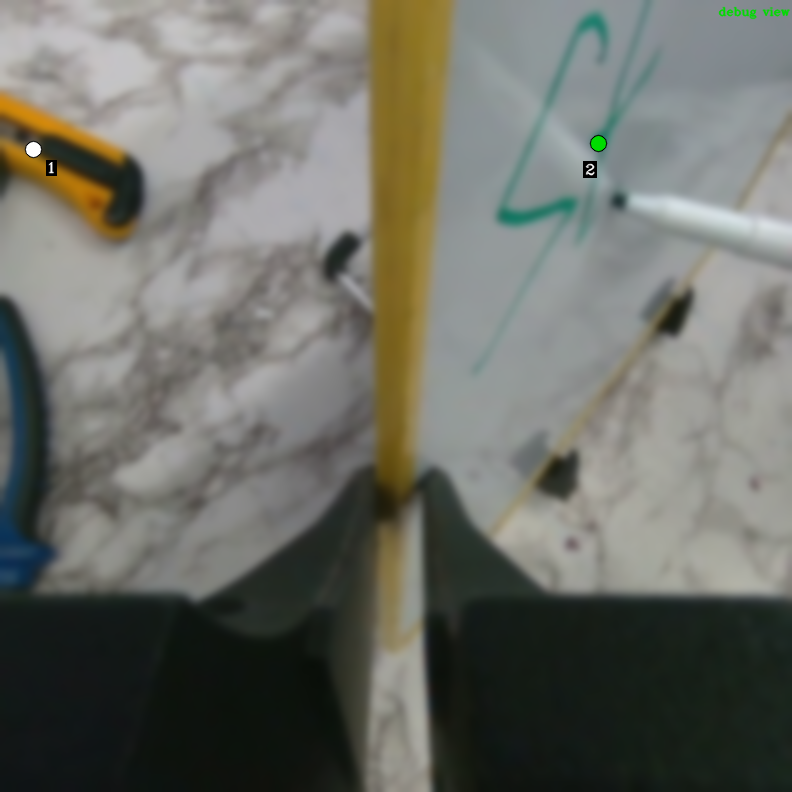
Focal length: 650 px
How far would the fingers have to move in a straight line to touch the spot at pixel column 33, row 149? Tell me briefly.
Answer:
Roughly 23.5 cm.
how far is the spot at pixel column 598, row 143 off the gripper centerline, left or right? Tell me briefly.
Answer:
Maybe 3.5 cm right.
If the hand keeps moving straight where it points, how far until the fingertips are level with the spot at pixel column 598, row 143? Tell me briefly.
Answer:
Roughly 2.3 cm ahead of the tips.
